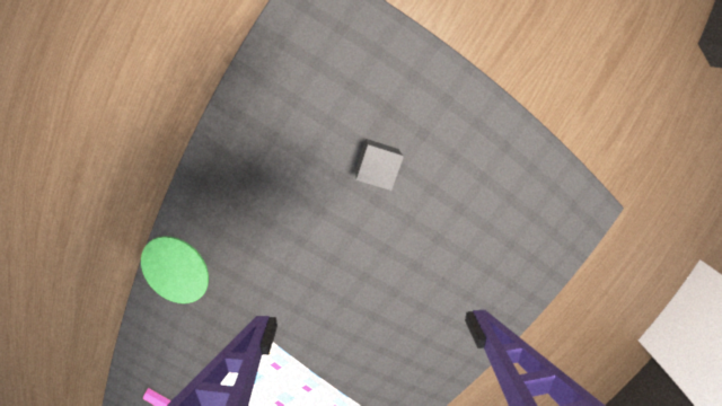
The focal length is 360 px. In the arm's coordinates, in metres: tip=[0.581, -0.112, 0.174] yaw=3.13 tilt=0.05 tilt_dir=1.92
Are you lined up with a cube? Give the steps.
Cube: at (378, 165)
Where the gripper would land: (352, 150)
Offset right in the image ~ 0.023 m
Offset up in the image ~ -0.008 m
Image right, in the arm's axes = (cos(yaw), sin(yaw)) = (cos(3.13), sin(3.13)) = (-1.000, 0.012)
Image up, in the arm's axes = (-sin(yaw), cos(yaw)) = (-0.012, -1.000)
Move = offset right * image right + offset up * image up = 0.023 * (-1.000, 0.012) + (-0.008) * (-0.012, -1.000) = (-0.023, 0.008) m
New position = tip + move = (0.581, -0.112) + (-0.023, 0.008) = (0.558, -0.104) m
Distance to move = sqrt((-0.023)**2 + 0.008**2) = 0.024 m
Lined up (within 0.02 m)? 0.024 >= 0.02, so no
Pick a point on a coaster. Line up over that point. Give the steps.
Coaster: at (175, 270)
Where the gripper would land: (352, 150)
Offset right in the image ~ -0.220 m
Offset up in the image ~ -0.138 m
Image right, in the arm's axes = (cos(yaw), sin(yaw)) = (cos(3.13), sin(3.13)) = (-1.000, 0.012)
Image up, in the arm's axes = (-sin(yaw), cos(yaw)) = (-0.012, -1.000)
Move = offset right * image right + offset up * image up = -0.220 * (-1.000, 0.012) + (-0.138) * (-0.012, -1.000) = (0.222, 0.135) m
New position = tip + move = (0.581, -0.112) + (0.222, 0.135) = (0.803, 0.023) m
Distance to move = sqrt(0.222**2 + 0.135**2) = 0.260 m
Lined up before the move (within 0.02 m)? 0.260 >= 0.02, so no
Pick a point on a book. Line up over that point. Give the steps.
Book: at (290, 384)
Where the gripper would land: (352, 150)
Offset right in the image ~ -0.093 m
Offset up in the image ~ -0.317 m
Image right, in the arm's axes = (cos(yaw), sin(yaw)) = (cos(3.13), sin(3.13)) = (-1.000, 0.012)
Image up, in the arm's axes = (-sin(yaw), cos(yaw)) = (-0.012, -1.000)
Move = offset right * image right + offset up * image up = -0.093 * (-1.000, 0.012) + (-0.317) * (-0.012, -1.000) = (0.097, 0.316) m
New position = tip + move = (0.581, -0.112) + (0.097, 0.316) = (0.678, 0.204) m
Distance to move = sqrt(0.097**2 + 0.316**2) = 0.331 m
Lined up before the move (within 0.02 m)? 0.331 >= 0.02, so no
